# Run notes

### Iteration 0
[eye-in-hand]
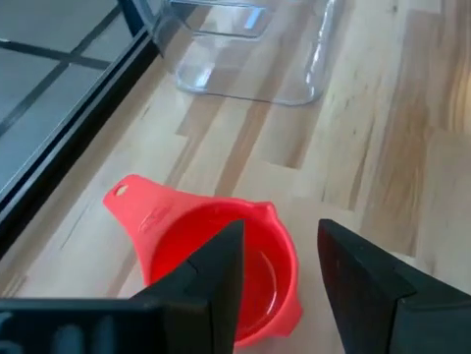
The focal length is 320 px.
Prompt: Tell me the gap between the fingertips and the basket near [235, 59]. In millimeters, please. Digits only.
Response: 259


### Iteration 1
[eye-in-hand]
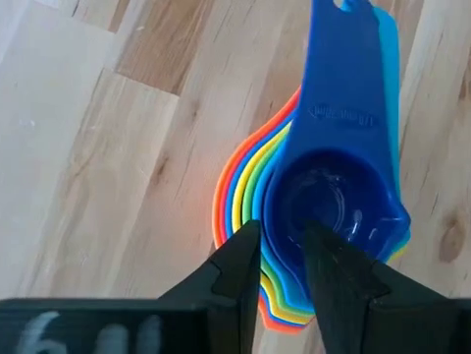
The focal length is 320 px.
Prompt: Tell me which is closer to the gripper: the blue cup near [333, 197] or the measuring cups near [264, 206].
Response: measuring cups


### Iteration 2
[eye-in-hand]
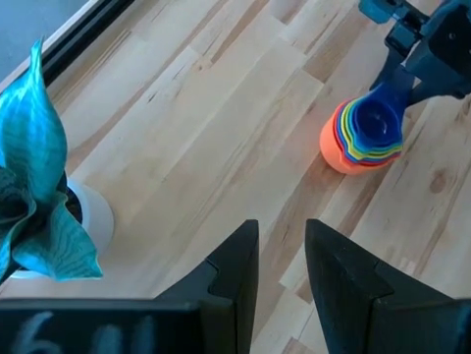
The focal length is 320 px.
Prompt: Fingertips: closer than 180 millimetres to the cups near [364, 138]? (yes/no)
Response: no

